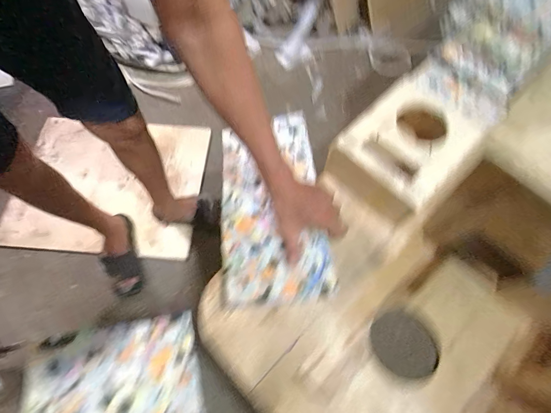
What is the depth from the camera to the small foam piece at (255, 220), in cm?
51.8
